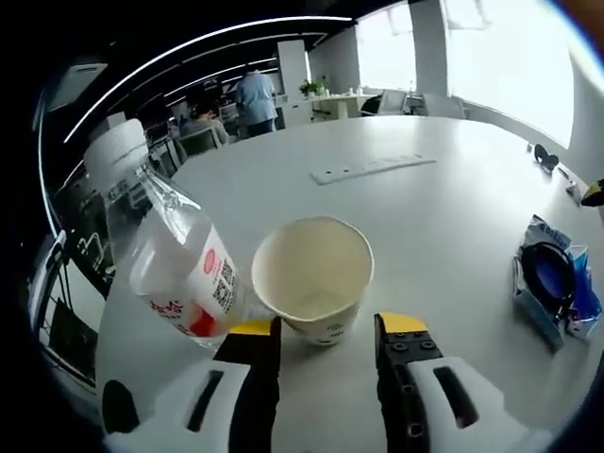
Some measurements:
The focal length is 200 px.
<question>How far away does pixel (452, 229) sit from the point where this was shot?</question>
<answer>Its depth is about 22.3 cm.</answer>
<question>Please report the distance between the lens and pixel (233, 298).</question>
<answer>The depth is 9.9 cm.</answer>
<question>Work out how far the paper cup at (314, 276) is from the camera's viewpoint.</question>
<answer>Maybe 14.4 cm.</answer>
<question>For this image, determine the depth of pixel (318, 307).</question>
<answer>The camera is 14.9 cm from pixel (318, 307).</answer>
<question>Checking: how far is pixel (405, 249) from my camera right now?</question>
<answer>Roughly 21.1 cm from the viewpoint.</answer>
